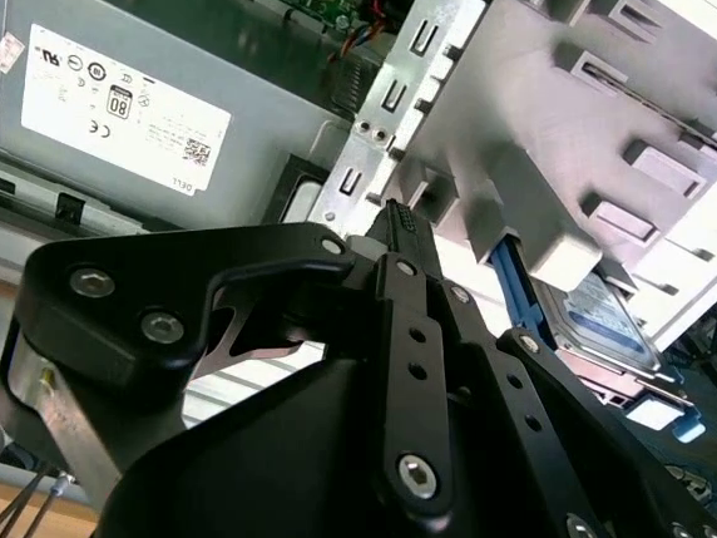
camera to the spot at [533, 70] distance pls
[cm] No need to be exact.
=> around 33 cm
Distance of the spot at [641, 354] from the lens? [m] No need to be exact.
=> around 0.30 m
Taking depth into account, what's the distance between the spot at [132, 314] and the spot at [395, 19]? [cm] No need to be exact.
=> around 15 cm
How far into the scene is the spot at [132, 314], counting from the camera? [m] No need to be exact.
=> around 0.08 m
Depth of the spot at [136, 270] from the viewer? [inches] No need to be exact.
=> around 3 in
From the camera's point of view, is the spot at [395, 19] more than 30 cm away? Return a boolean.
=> false
